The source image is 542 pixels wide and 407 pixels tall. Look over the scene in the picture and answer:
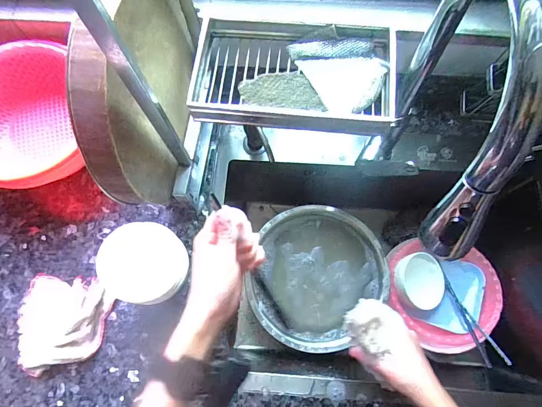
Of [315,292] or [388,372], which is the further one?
[315,292]

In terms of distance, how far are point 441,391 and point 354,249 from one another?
33.1 cm

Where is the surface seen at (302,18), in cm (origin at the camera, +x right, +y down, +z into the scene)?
(4.5, -26.6, 48.7)

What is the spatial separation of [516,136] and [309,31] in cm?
34.6

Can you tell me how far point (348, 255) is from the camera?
2.326 feet

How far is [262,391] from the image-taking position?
50.1 centimetres

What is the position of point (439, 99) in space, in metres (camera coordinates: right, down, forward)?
(0.300, -0.184, 0.604)

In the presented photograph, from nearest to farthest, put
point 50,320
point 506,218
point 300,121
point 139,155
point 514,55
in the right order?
point 514,55 → point 139,155 → point 300,121 → point 50,320 → point 506,218

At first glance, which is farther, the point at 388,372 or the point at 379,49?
the point at 379,49

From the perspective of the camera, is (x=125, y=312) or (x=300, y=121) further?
(x=125, y=312)

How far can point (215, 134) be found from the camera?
635mm

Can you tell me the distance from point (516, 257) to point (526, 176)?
0.502 feet

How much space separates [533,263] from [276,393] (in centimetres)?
51.1

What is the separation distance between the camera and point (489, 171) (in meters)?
0.25

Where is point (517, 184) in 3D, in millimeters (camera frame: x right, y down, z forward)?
(457, -35, 628)

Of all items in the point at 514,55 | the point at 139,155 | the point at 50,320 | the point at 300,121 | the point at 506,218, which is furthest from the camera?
the point at 506,218

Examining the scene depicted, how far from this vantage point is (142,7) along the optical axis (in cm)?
39.2

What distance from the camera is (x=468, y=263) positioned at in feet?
2.24

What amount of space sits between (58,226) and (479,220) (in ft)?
2.08

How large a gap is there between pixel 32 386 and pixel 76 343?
0.09 metres

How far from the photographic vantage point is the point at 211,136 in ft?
2.06

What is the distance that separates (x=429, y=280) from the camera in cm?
67.9

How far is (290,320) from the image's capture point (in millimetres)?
658
